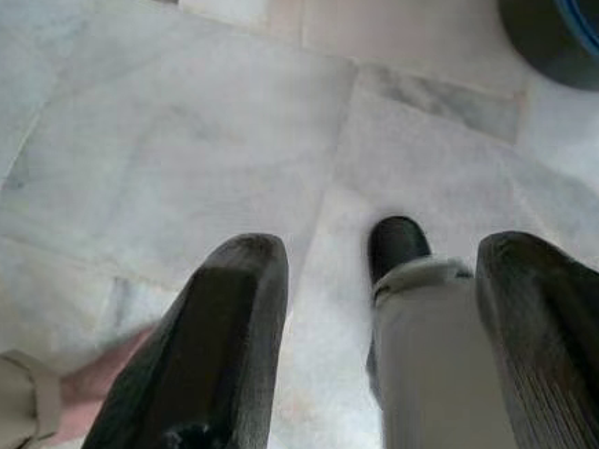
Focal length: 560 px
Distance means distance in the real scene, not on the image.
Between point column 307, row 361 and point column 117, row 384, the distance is 58.8cm.
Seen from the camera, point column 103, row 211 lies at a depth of 67.4cm.
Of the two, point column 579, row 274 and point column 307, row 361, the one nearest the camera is point column 579, row 274.
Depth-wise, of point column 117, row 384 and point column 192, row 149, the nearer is point column 117, row 384.
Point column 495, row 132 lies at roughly 62.9cm from the camera.
